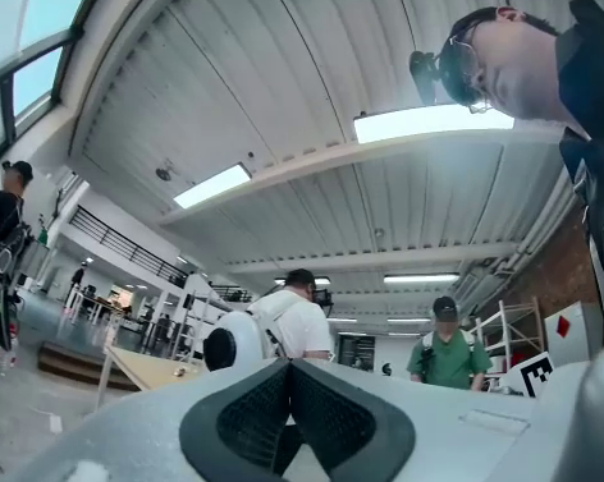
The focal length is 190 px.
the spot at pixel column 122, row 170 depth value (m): 2.17
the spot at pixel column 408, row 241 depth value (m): 2.72
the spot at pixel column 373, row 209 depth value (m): 2.34
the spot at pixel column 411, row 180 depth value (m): 1.90
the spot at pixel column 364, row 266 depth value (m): 3.27
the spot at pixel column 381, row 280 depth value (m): 3.82
